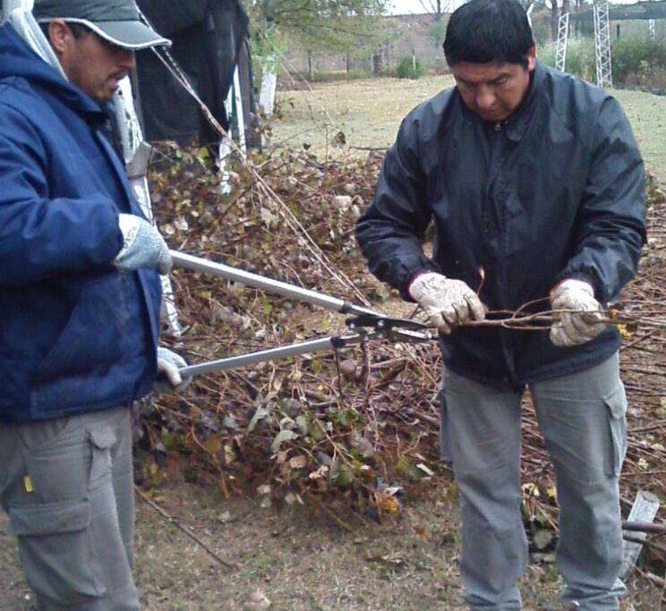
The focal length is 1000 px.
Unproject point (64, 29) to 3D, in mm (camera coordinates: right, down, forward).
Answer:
(-579, -597, 2168)

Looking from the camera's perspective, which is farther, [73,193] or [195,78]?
[195,78]

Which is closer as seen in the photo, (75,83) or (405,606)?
(75,83)

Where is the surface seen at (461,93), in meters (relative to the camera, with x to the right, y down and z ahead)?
(0.34, -0.55, 2.61)

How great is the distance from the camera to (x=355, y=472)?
12.5 ft

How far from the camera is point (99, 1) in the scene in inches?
84.5

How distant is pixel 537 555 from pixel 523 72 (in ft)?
6.02

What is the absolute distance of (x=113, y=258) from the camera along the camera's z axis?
2.05 m

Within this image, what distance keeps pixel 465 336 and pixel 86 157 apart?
112cm

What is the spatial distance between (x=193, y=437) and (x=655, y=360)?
2119 millimetres

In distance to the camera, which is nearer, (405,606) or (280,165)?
(405,606)

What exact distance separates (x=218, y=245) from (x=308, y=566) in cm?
212

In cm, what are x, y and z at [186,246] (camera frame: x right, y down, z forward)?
(-76, -31, 518)

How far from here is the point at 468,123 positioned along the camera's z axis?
8.70 ft

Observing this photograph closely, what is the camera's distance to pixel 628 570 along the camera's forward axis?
11.0 feet

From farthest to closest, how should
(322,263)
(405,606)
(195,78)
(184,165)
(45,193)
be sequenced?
(195,78)
(184,165)
(322,263)
(405,606)
(45,193)

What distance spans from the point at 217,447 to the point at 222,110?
4076 mm

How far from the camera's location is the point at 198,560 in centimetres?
363

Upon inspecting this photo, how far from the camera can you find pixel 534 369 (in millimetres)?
2684

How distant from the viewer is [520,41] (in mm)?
2478

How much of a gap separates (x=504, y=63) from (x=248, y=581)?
2021mm

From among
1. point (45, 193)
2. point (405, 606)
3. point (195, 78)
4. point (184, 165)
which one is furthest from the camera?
point (195, 78)

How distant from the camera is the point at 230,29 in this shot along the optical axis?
25.5ft
